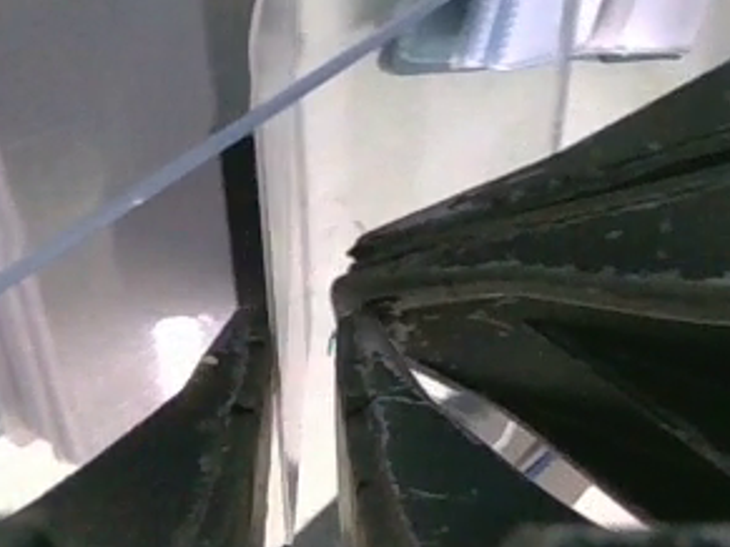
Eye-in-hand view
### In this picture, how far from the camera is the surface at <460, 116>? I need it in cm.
approximately 25.0 centimetres

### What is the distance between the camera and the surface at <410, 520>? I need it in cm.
approximately 7.8 centimetres

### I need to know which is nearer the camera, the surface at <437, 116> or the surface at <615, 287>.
the surface at <615, 287>

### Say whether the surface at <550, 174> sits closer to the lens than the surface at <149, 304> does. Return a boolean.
true

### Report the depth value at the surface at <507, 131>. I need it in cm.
approximately 27.0 centimetres

